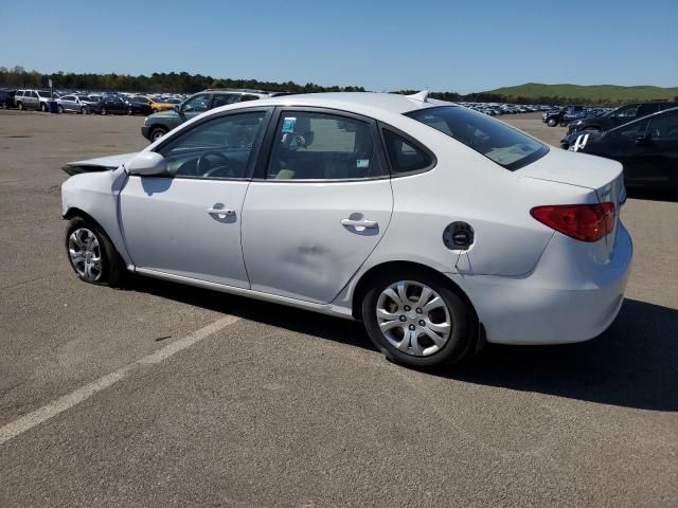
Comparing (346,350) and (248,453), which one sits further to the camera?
(346,350)

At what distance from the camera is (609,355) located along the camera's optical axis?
3.94 meters

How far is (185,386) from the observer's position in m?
3.52

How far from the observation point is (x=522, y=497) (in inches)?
101

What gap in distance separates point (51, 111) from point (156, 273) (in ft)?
160

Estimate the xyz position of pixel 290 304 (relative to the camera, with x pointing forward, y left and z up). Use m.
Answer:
(4.12, 0.33, -0.34)

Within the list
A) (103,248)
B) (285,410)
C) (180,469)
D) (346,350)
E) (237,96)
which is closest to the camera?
(180,469)

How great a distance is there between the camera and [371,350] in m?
4.04

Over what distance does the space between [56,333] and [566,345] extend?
11.7ft

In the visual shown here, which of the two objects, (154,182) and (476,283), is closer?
(476,283)

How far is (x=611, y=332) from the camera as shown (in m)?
4.28

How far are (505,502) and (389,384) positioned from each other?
3.70 feet

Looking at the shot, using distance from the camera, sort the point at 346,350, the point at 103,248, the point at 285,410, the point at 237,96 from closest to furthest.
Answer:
the point at 285,410 → the point at 346,350 → the point at 103,248 → the point at 237,96

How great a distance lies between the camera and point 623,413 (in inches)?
128

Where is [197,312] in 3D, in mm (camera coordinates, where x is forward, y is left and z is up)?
(4680, 1102, -458)

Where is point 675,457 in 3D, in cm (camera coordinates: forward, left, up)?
(284, -159, -96)

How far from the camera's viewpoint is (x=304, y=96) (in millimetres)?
4234

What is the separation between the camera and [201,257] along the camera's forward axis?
436cm

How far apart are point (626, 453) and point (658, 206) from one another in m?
7.57

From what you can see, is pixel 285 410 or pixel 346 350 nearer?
pixel 285 410

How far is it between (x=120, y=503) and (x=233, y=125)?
2.71 m

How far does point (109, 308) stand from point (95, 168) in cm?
129

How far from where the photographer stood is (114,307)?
477 cm
